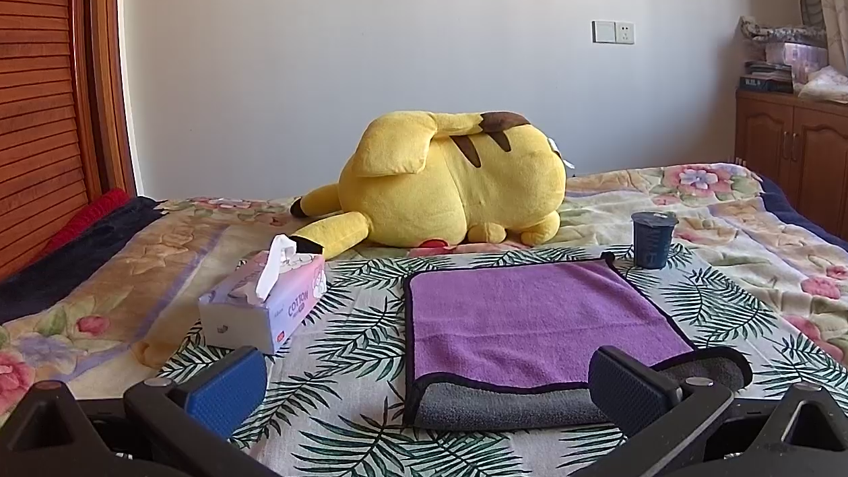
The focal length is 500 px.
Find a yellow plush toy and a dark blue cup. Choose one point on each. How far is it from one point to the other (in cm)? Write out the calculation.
Yellow plush toy: pixel (424, 176), depth ≈ 74.7 cm
Dark blue cup: pixel (653, 228), depth ≈ 59.3 cm
Offset in the image plane ≈ 30.1 cm
Depth offset = 74.7 - 59.3 = 15.4 cm
Straight-line distance = √(offset in the image plane² + depth offset²) = √(30.1² + 15.4²) = 33.8 cm
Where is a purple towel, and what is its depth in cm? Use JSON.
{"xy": [502, 343], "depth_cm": 45.2}
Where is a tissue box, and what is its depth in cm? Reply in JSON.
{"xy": [233, 322], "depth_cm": 44.5}
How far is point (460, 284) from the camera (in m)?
0.587
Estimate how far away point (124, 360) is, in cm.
44.8
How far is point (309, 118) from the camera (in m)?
1.675
